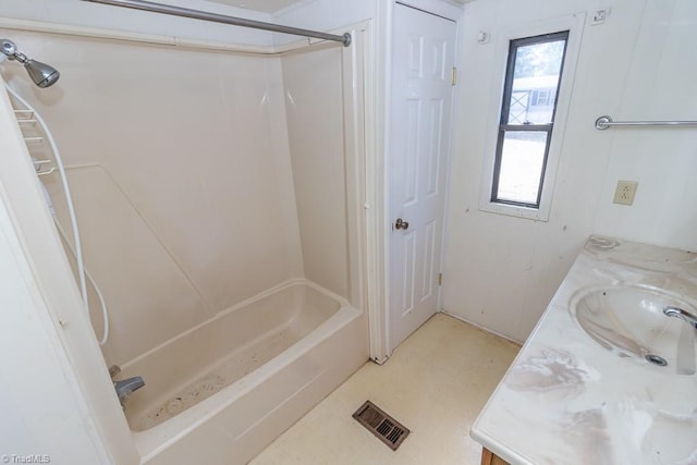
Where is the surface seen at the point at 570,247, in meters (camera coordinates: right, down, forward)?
(1.21, 0.08, 1.67)

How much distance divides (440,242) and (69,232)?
205 centimetres

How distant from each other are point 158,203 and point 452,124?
1.75m

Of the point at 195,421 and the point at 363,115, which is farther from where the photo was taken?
the point at 363,115

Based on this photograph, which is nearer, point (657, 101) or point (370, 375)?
point (657, 101)

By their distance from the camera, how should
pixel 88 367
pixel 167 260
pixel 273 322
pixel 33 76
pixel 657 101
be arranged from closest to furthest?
pixel 88 367 < pixel 33 76 < pixel 657 101 < pixel 167 260 < pixel 273 322

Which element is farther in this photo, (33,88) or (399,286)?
(399,286)

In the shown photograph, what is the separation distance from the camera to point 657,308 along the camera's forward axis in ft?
3.51

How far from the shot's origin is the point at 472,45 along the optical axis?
173cm

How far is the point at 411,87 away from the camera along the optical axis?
5.13 feet

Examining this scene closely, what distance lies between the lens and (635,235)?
146cm

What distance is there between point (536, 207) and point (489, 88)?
28.4 inches

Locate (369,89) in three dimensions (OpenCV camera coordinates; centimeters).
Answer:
(10, -66, 142)

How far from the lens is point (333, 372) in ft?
5.73

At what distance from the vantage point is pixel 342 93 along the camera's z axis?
5.06 ft

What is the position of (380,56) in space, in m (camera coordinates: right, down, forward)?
(0.14, -0.79, 1.38)

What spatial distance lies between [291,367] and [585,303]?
4.12ft

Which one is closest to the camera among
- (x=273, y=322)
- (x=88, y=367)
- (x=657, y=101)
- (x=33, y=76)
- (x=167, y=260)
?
(x=88, y=367)

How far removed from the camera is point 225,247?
193 centimetres

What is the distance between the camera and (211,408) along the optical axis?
1.25m

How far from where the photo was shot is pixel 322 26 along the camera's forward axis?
1.54 m

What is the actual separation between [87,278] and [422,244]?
178cm

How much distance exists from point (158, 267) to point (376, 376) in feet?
4.58
